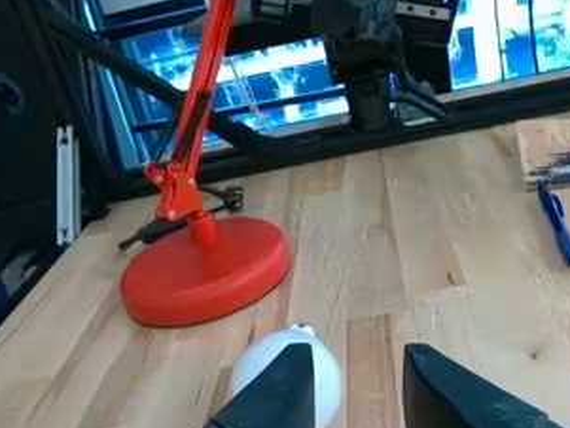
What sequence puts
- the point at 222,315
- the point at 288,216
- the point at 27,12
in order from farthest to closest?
the point at 27,12 → the point at 288,216 → the point at 222,315

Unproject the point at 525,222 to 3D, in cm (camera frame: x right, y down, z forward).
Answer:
(19.6, 0.7, 49.2)

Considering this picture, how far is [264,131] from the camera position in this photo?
85.8cm

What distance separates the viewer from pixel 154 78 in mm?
747

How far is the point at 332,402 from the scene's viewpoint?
330mm

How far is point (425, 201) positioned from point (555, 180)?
11.6 cm

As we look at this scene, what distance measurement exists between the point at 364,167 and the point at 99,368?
375 mm

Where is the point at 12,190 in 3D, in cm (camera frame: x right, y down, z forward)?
(-38.4, -3.2, 87.9)

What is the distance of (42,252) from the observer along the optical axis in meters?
0.699

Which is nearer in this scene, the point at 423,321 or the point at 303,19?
the point at 423,321

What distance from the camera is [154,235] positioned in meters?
0.648

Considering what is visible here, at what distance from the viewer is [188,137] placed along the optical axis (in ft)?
1.668

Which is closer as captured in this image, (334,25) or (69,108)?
(334,25)

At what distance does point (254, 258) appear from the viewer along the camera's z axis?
0.493 metres

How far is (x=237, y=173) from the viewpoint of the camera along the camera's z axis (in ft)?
2.574

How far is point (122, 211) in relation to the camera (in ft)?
2.514

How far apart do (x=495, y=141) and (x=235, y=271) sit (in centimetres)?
35.3

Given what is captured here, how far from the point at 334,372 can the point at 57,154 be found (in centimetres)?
55.7

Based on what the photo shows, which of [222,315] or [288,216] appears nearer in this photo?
[222,315]

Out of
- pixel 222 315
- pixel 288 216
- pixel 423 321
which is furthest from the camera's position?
pixel 288 216

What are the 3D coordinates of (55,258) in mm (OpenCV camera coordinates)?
(-253, 50, 683)

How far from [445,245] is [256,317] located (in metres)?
0.164

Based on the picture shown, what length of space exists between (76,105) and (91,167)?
8.0 cm
